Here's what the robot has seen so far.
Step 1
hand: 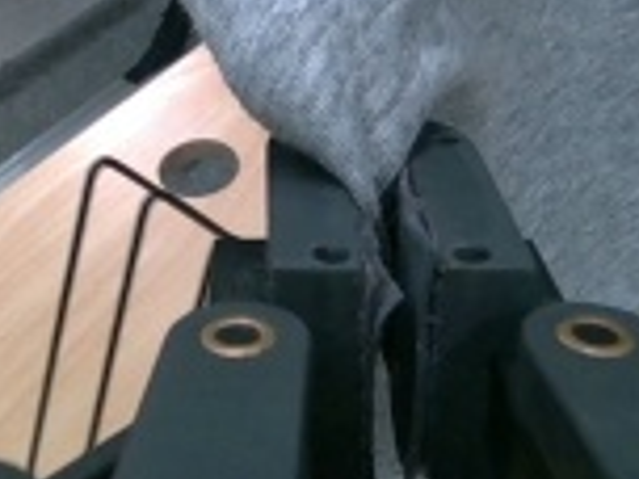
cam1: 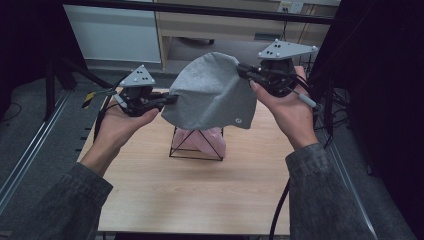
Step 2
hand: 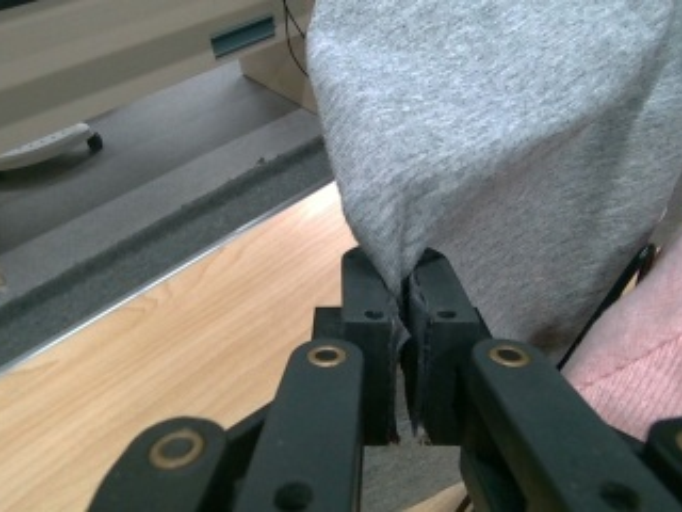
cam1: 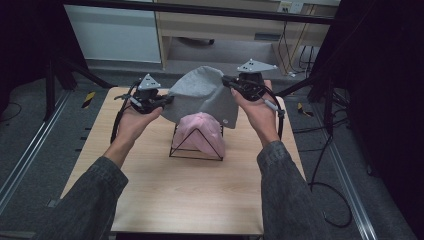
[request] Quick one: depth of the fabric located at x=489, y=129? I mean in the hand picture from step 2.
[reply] Approximately 9.4 centimetres
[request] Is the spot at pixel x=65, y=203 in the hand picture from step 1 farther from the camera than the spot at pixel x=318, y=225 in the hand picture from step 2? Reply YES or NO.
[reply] YES
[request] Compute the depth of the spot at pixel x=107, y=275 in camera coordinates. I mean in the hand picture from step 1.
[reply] Approximately 50.1 centimetres
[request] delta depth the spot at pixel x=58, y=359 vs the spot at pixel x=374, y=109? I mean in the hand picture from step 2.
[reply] Approximately 25.5 centimetres
